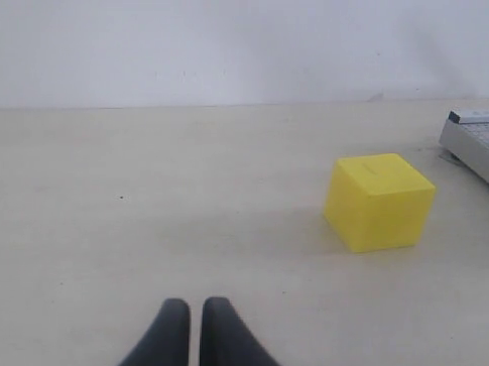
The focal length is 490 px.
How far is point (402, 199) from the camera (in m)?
0.401
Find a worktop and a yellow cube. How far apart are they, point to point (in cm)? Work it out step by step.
Worktop: pixel (32, 223), depth ≈ 44.4 cm
Yellow cube: pixel (379, 202), depth ≈ 39.7 cm
Gap across the image ≈ 29.3 cm
Depth gap = 44.4 − 39.7 = 4.7 cm
Total distance = √(gap across the image² + depth gap²) = √(29.3² + 4.7²) = 29.7 cm
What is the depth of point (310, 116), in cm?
66.0
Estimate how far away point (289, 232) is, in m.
0.443
